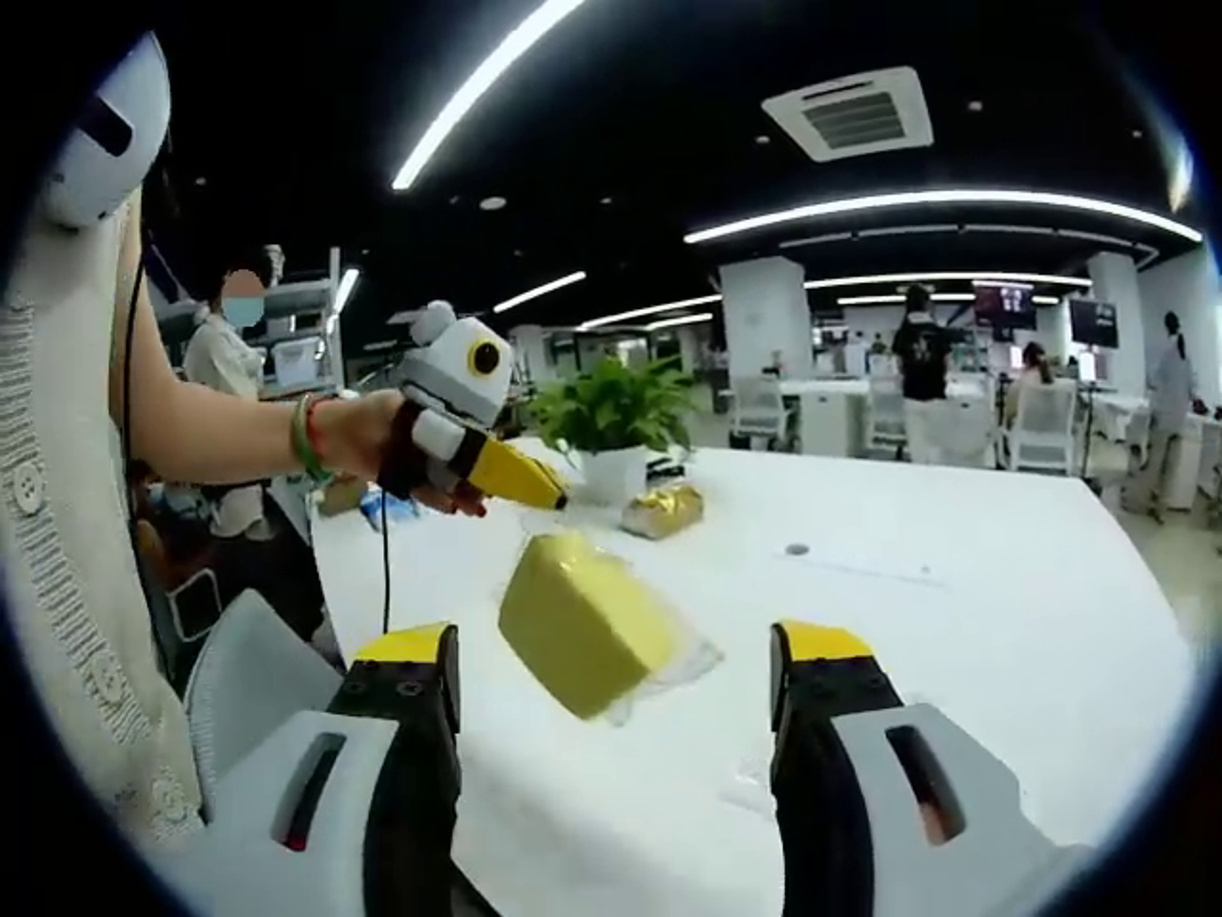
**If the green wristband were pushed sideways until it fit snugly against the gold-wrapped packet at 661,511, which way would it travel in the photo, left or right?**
right

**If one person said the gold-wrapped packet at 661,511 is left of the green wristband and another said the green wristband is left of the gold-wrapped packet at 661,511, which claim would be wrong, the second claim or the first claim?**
the first claim

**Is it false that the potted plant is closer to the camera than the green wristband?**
yes

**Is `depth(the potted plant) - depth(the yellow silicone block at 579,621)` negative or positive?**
positive

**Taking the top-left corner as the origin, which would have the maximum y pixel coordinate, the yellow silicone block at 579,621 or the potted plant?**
the yellow silicone block

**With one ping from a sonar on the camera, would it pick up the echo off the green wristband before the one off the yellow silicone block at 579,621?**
no

